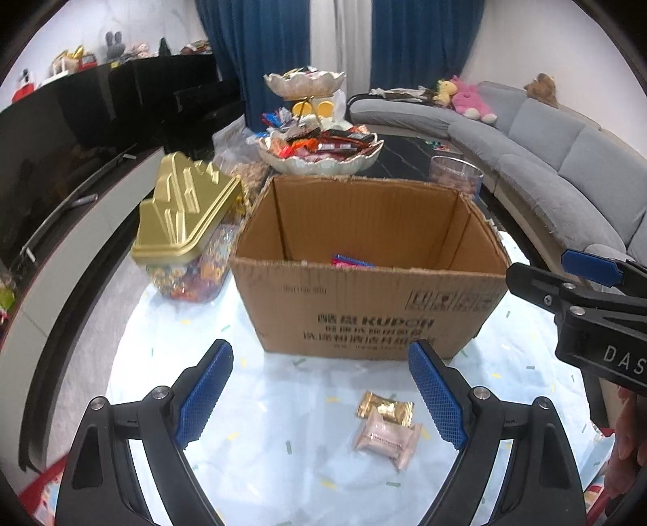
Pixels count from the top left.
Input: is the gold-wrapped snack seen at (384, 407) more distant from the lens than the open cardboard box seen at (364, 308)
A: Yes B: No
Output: A
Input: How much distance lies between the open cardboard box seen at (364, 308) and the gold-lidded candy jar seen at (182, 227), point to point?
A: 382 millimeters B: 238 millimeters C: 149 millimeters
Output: B
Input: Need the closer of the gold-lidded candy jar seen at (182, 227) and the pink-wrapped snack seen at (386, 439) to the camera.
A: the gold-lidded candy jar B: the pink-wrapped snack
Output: B
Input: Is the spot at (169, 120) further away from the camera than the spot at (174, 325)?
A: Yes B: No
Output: A
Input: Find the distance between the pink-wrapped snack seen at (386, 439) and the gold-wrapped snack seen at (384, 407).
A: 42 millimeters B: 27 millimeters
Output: A
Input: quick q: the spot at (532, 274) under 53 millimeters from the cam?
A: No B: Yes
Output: A
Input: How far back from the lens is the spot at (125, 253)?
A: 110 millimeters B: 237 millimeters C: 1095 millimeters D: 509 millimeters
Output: C
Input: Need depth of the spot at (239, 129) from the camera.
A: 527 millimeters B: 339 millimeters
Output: A
